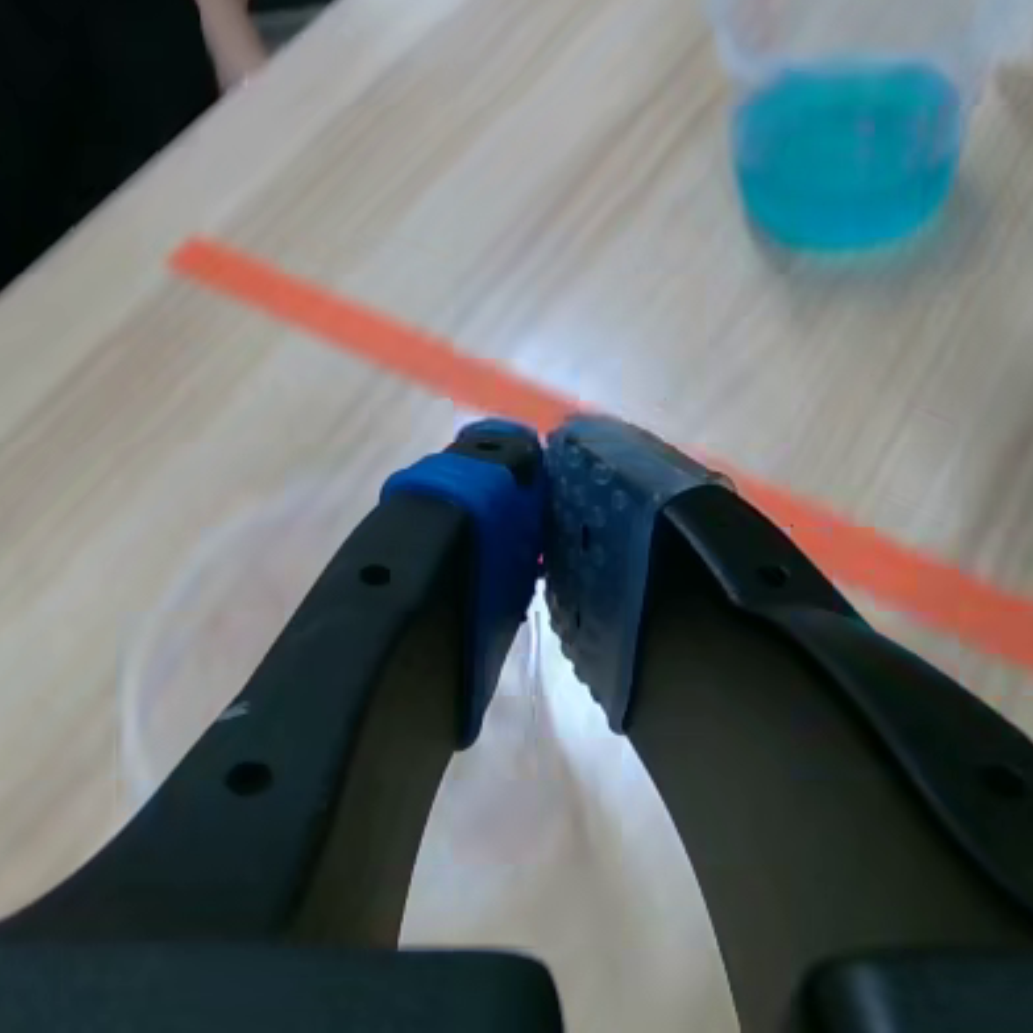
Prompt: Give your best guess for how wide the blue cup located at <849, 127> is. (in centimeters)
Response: 7.3 cm

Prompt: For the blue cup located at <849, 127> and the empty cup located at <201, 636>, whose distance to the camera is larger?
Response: the blue cup

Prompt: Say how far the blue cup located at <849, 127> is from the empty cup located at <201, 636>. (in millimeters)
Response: 242 mm

